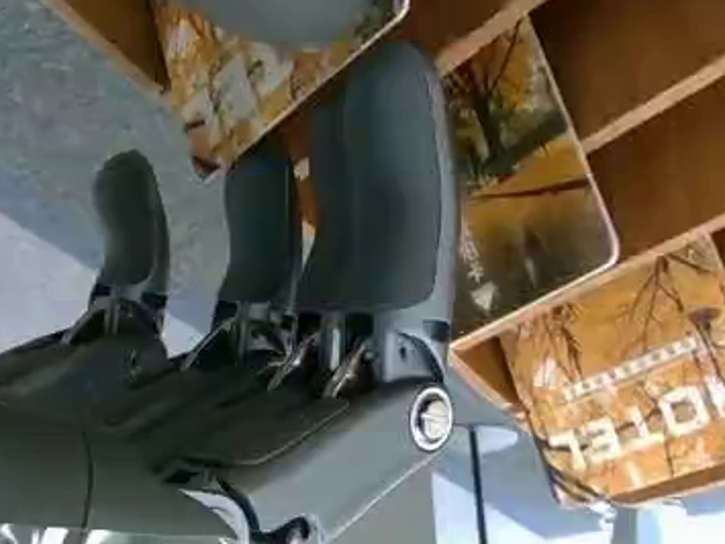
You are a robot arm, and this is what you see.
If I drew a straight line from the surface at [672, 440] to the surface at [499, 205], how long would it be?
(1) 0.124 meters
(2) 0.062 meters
2
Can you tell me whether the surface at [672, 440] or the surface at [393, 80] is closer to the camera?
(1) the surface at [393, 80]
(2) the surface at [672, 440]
1
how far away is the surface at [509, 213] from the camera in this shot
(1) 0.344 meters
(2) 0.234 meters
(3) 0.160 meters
3
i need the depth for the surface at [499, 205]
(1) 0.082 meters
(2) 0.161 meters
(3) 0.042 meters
2
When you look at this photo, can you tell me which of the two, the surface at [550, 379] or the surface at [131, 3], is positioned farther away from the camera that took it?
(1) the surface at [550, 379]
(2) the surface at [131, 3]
1
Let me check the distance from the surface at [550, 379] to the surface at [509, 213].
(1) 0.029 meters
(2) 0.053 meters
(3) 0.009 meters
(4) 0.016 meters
2
